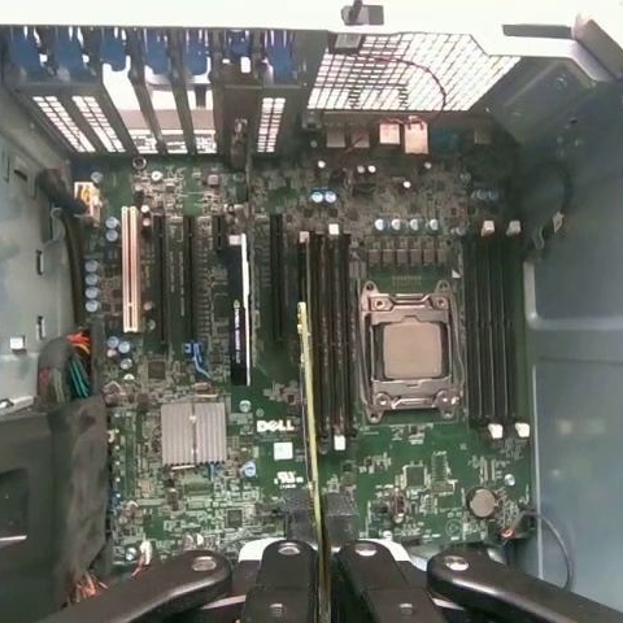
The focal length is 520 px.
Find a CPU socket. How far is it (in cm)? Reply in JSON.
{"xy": [412, 351], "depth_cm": 37.3}
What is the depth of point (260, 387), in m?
0.369
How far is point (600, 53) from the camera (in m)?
0.252
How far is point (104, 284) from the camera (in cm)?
35.8
